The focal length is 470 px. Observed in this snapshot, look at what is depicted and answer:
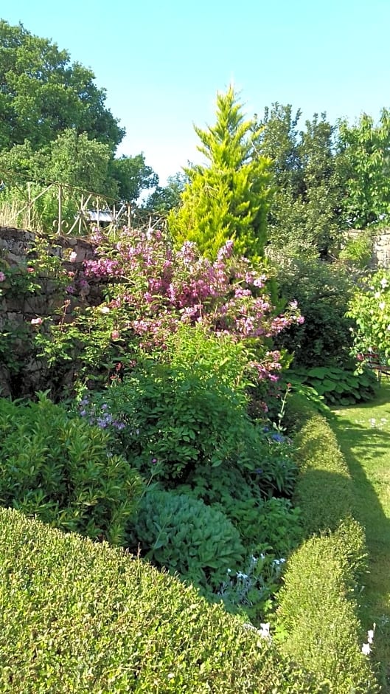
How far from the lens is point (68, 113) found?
2338 centimetres

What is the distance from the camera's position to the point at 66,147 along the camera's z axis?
19.8m

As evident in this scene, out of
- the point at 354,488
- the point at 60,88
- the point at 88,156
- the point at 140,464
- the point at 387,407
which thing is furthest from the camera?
the point at 60,88

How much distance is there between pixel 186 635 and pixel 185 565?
1065mm

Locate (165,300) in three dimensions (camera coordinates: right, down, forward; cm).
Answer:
(-34, -53, 547)

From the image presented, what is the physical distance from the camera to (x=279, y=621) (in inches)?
88.7

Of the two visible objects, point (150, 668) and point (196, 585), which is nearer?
point (150, 668)

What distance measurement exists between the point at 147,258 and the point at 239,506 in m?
3.25

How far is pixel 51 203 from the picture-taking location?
6230mm

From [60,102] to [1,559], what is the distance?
25.9 meters

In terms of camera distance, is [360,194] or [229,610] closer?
[229,610]

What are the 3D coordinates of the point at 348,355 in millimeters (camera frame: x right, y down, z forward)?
(2656, 147, 8203)

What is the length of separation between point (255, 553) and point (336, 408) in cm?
492

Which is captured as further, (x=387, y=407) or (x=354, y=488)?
(x=387, y=407)

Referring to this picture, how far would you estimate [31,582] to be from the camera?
157 cm

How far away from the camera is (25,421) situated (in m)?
2.49

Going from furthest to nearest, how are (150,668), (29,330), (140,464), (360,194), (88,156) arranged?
(88,156), (360,194), (29,330), (140,464), (150,668)

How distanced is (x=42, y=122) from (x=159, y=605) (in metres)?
25.5

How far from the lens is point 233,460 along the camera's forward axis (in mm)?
3457

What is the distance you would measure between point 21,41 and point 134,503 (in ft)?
94.0

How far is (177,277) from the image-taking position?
212 inches

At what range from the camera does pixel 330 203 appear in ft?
51.2

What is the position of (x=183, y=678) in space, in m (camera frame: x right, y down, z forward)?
(-0.03, 0.91, 1.30)
